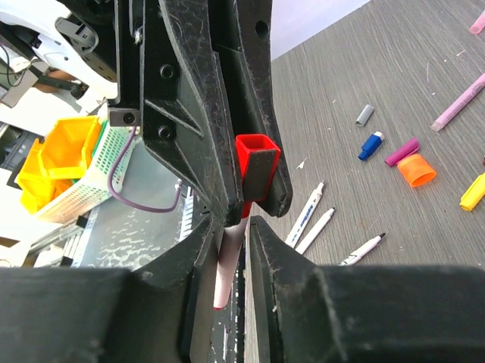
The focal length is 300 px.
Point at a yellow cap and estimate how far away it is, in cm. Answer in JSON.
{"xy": [475, 192], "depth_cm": 28.0}
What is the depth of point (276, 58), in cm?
64.9
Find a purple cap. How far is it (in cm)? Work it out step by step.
Location: (410, 147)
Endpoints: (388, 164), (417, 142)
Apparent size = sqrt((417 - 388)^2 + (164 - 142)^2) = 36 px
Actual size ≈ 4.0 cm
Distance = focal length * actual size / apparent size = 300 * 4.0 / 36 = 33.3 cm
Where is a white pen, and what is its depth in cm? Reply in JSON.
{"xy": [326, 218], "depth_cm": 36.6}
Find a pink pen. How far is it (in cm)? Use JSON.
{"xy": [474, 90], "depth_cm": 33.3}
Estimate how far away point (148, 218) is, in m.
0.618
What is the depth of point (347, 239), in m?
0.342
